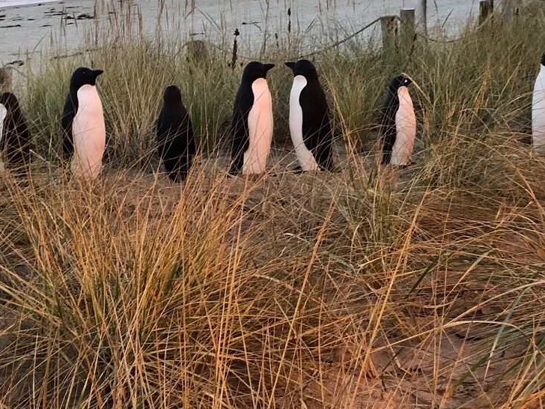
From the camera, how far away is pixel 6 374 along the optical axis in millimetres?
2293

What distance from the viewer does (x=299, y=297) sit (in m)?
2.15

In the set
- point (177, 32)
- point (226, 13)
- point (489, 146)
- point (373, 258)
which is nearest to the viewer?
point (373, 258)

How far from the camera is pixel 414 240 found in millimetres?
2797

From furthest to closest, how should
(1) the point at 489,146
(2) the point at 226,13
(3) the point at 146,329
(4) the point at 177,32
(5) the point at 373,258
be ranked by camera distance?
(2) the point at 226,13, (4) the point at 177,32, (1) the point at 489,146, (5) the point at 373,258, (3) the point at 146,329

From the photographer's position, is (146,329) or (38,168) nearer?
(146,329)

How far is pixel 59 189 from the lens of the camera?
297 centimetres

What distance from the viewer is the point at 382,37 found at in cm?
582

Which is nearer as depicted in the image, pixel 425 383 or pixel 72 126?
pixel 425 383

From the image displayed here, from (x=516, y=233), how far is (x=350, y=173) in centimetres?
79

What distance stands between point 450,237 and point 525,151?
60 cm

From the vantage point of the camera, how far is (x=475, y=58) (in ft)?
15.7

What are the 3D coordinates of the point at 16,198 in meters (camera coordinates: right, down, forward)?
(-0.94, -0.02, 2.93)

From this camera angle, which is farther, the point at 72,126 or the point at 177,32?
the point at 177,32

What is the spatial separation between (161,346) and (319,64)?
3.48m

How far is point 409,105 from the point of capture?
3984mm

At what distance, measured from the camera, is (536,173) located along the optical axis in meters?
3.19

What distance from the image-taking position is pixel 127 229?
2457 mm

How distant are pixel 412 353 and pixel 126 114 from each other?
9.27 feet

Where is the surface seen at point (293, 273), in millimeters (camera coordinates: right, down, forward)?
(67, 210, 2401)

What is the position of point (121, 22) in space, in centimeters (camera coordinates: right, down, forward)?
(-109, -132, 565)

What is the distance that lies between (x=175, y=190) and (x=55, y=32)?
9.93 m

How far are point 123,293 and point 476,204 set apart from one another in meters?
1.46
